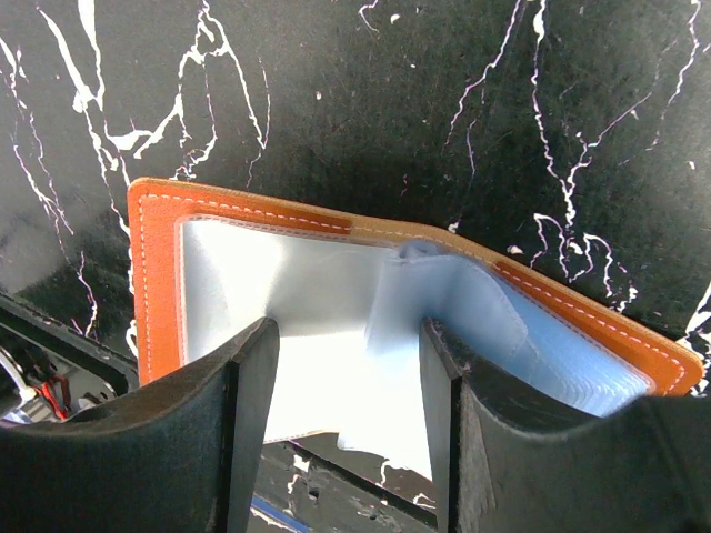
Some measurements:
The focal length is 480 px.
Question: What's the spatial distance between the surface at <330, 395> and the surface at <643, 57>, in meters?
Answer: approx 0.128 m

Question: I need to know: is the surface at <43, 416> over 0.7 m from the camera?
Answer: No

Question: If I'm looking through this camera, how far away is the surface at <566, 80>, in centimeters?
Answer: Maybe 10.4 cm.

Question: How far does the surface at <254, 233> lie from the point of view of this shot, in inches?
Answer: I'd say 4.9 in.

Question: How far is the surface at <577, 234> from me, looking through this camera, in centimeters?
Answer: 12.0 cm.

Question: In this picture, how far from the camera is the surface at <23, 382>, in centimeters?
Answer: I'd say 29.8 cm.

